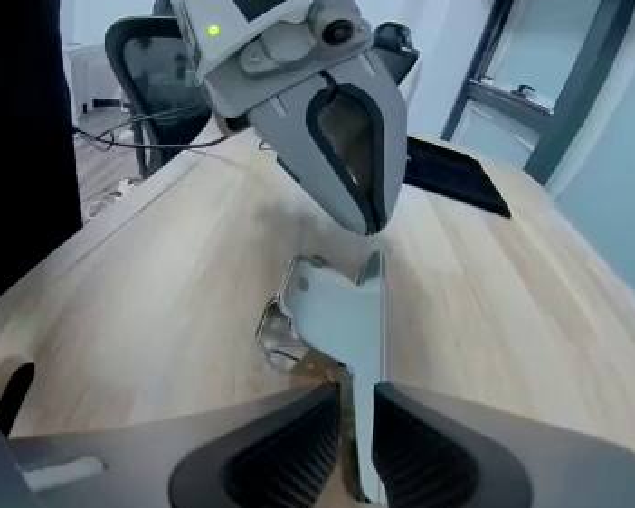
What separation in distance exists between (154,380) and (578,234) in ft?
2.073

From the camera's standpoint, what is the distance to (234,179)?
11.59 inches

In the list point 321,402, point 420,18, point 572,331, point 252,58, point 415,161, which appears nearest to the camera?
point 321,402

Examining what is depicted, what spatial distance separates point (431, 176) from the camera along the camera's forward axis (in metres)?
0.389

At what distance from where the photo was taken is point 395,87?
15.2cm

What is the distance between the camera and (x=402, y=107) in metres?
0.155

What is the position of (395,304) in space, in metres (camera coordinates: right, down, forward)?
(0.057, 0.038, 0.195)

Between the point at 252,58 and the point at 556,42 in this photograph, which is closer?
the point at 252,58

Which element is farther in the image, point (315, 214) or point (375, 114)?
point (315, 214)

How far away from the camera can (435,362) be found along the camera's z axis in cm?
16.0

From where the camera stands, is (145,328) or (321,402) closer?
(321,402)

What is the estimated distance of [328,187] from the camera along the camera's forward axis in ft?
0.508

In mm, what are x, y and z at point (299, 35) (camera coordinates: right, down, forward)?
(-13, -116, 123)

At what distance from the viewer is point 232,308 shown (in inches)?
6.83

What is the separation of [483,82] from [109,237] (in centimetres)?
186.9

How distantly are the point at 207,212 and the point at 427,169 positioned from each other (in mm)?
341

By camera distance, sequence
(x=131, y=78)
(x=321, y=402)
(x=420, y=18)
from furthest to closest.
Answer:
(x=420, y=18) → (x=131, y=78) → (x=321, y=402)

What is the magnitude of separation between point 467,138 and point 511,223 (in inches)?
57.38

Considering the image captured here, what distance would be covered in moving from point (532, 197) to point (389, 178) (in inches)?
19.65

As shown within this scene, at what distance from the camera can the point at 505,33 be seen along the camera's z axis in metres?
1.082

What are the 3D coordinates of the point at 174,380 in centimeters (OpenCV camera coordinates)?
(-7.8, 6.7, 13.3)

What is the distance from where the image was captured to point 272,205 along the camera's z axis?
0.268 meters

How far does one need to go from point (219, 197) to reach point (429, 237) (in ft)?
0.716
